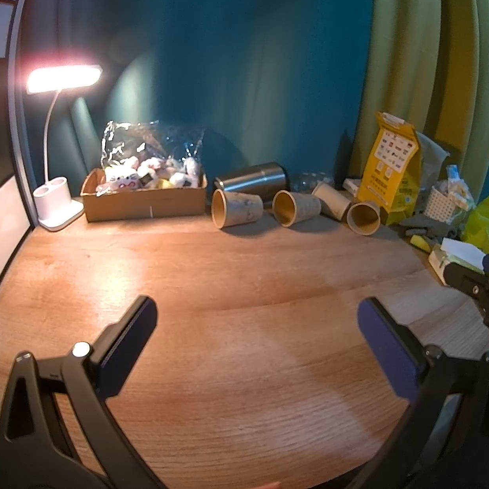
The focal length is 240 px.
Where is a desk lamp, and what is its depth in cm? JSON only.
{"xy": [58, 210], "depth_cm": 38.0}
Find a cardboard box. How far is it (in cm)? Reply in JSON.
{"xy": [142, 203], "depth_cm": 42.3}
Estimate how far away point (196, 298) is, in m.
0.31
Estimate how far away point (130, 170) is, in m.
0.39
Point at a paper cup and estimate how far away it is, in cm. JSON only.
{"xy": [231, 209], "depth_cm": 42.8}
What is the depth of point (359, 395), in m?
0.22
